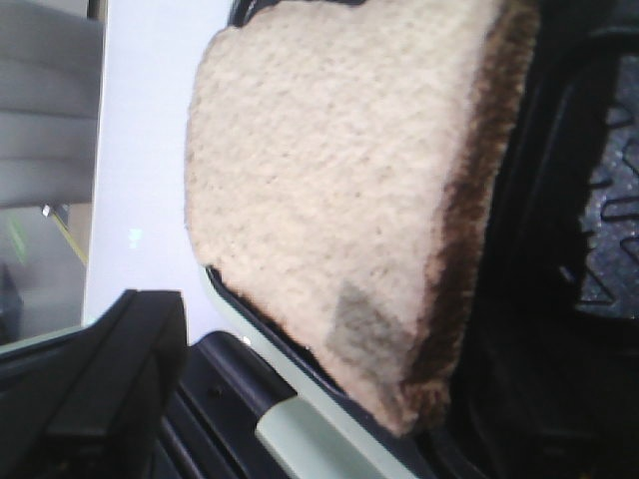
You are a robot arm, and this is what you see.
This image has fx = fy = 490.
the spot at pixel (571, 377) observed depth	0.081 metres
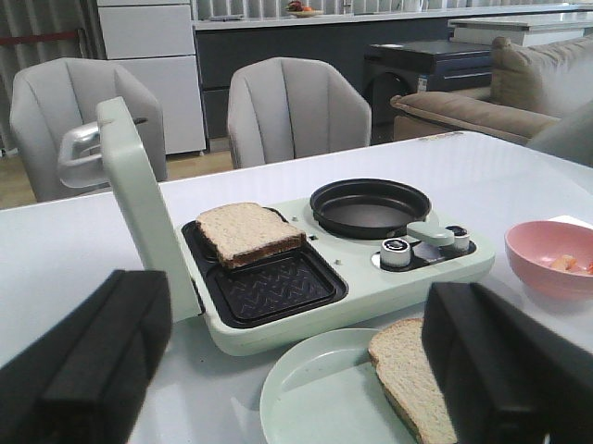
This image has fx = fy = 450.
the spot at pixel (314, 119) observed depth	1.515 metres
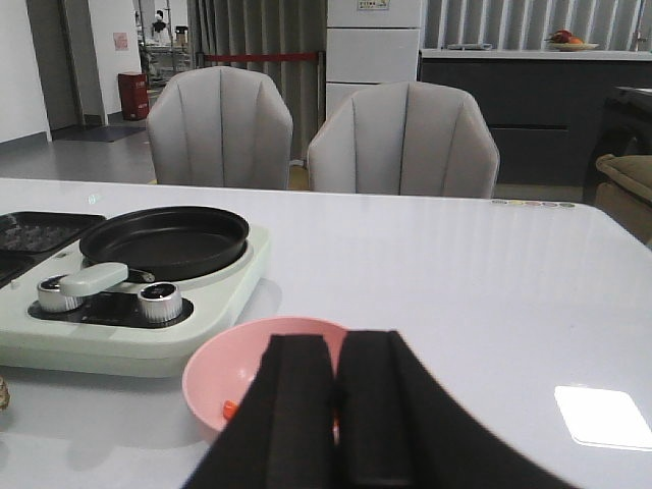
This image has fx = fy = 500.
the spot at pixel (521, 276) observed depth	0.609 metres
